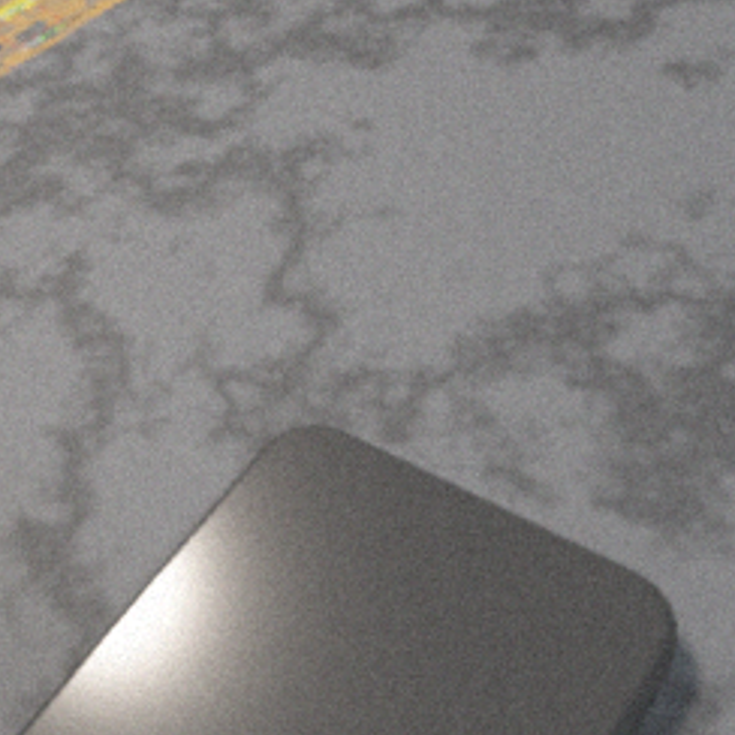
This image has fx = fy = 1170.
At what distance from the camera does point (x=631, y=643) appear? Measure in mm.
175
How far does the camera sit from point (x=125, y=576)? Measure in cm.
19.8
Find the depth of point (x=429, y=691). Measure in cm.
17.2
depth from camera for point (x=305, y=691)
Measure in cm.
17.3
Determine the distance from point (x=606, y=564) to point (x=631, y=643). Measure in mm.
13
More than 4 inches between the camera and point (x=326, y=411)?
Yes
